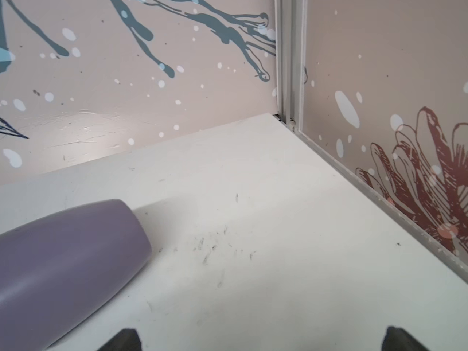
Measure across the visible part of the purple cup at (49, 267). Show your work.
Physical size ≈ 8.1 cm
Edges: (27, 223), (78, 325)
Size in pixels = √((78 - 27)² + (325 - 223)²) = 114 px
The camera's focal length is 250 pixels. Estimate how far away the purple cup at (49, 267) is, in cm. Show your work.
Distance from the camera = focal length × physical size / size in pixels = 250 × 8.1 / 114 = 17.8 cm
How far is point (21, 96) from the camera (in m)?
0.346
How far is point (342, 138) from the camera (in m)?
0.392
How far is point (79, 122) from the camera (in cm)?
38.0
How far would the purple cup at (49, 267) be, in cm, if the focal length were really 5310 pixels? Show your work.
Distance from the camera = focal length × physical size / size in pixels = 5310 × 8.1 / 114 = 377.3 cm
